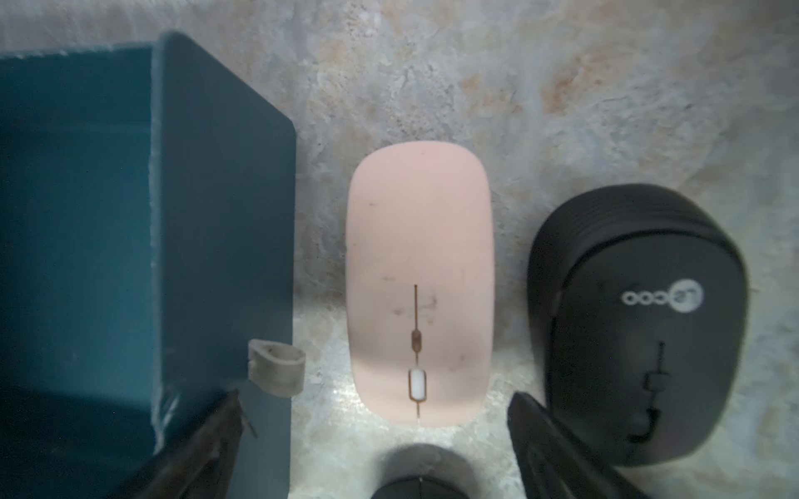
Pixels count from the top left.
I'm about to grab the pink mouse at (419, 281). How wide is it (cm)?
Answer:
roughly 5.6cm
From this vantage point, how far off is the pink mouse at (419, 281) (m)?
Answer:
Around 0.104m.
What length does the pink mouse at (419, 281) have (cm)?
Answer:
I make the pink mouse at (419, 281) about 10.8cm.
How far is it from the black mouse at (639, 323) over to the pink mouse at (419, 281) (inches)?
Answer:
About 2.7in, straight-line.
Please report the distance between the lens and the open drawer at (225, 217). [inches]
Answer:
I'd estimate 3.4in.
